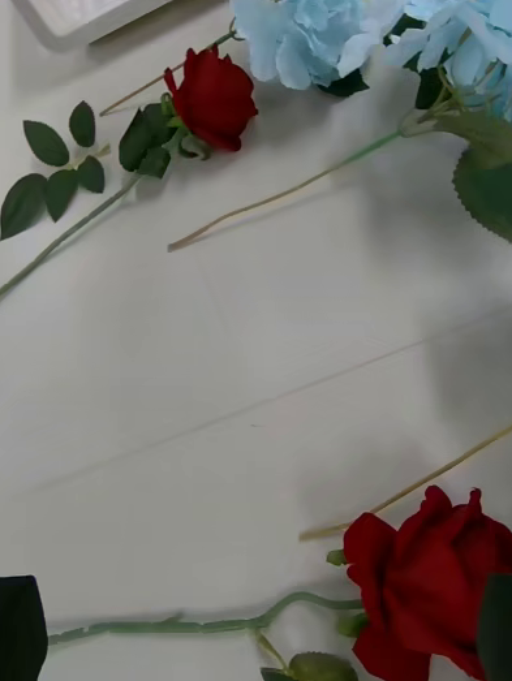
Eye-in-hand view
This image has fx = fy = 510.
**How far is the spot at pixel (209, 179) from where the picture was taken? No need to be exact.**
18 inches.

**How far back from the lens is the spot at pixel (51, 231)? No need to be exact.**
19 inches.

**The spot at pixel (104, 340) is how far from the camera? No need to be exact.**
16 inches.

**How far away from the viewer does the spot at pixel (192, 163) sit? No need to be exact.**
18 inches.

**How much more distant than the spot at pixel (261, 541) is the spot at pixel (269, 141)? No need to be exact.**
5 inches.

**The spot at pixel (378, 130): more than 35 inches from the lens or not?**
No.

